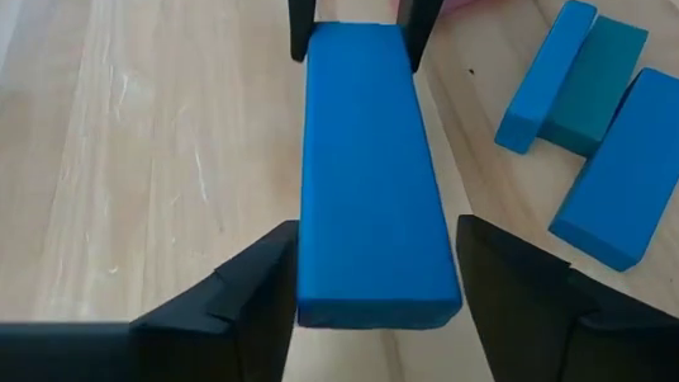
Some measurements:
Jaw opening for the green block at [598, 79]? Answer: approx. 0.9 inches
